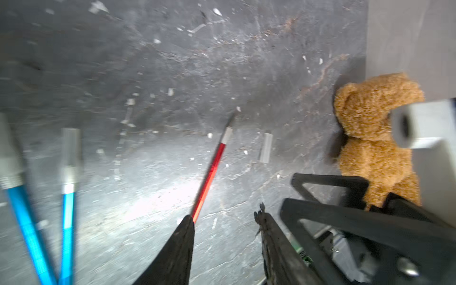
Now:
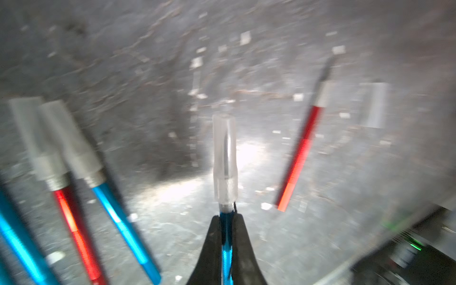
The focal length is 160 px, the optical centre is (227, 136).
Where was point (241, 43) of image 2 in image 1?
[168, 94]
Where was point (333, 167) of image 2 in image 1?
[239, 191]
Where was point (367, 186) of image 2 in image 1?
[268, 210]
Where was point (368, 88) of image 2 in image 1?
[263, 136]
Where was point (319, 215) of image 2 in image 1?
[230, 232]
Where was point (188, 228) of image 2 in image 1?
[101, 238]
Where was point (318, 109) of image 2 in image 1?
[224, 145]
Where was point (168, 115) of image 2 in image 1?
[100, 135]
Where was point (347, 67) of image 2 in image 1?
[246, 120]
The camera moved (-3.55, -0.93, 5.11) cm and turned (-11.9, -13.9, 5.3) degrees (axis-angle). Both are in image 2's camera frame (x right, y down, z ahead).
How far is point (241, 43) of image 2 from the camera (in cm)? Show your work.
Match in image 1: (168, 94)
Lens distortion: small, but non-square pixels can throw off triangulation
Depth by eye ≈ 10.9 cm
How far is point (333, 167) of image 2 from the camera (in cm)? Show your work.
Match in image 1: (239, 191)
Lens distortion: small
Corrected for the turn = (239, 191) rotated by (11.9, 13.9, -5.3) degrees = (282, 154)
Parallax in x = 282 - 333 = -51 px
Pixels from centre = 282 - 227 = 55 px
Depth = (focal length × move right - pixels from centre × move ahead) / parallax = (160 × (-3.55) - 55 × 5.11) / (-51) = (-568 - 281.05) / (-51) = -849.05 / (-51) = 16.6 cm
